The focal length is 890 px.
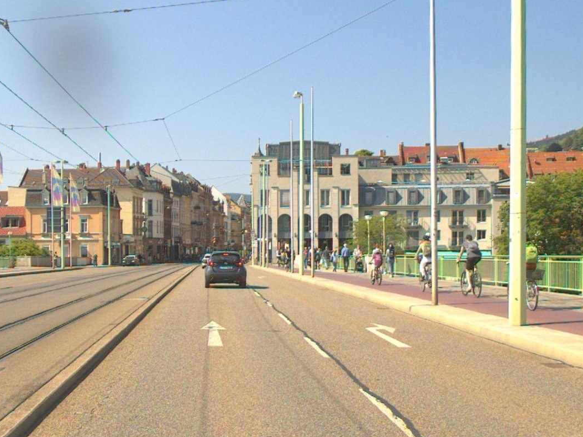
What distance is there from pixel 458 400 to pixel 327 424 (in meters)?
1.93

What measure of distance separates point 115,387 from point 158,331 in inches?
265

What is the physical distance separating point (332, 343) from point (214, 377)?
4.49 m

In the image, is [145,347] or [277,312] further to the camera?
[277,312]

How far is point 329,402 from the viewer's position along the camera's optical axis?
355 inches

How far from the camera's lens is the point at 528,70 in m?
16.6

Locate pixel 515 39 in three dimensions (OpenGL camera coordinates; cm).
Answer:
(405, 309, -1660)

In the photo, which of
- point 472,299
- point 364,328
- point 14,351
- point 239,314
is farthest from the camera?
point 472,299

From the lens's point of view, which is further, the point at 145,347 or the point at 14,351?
the point at 145,347

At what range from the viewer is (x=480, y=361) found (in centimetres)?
1263

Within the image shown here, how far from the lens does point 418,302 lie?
909 inches

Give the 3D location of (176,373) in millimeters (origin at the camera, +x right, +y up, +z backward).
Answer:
(-1429, -1838, -10979)

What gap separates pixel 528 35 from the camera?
1659cm

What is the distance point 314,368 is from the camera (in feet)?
38.0

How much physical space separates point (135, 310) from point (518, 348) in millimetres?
9526

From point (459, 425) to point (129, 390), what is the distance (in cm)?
360

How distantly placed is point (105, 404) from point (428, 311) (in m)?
13.1

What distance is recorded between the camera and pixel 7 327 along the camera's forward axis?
53.6ft

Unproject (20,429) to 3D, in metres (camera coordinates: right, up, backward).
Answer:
(-2.15, -1.60, -6.94)

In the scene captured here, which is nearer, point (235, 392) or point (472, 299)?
point (235, 392)

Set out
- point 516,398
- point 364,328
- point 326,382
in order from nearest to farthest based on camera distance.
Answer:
1. point 516,398
2. point 326,382
3. point 364,328

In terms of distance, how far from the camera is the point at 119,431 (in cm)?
742

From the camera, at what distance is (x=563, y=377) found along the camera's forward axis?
1109 centimetres
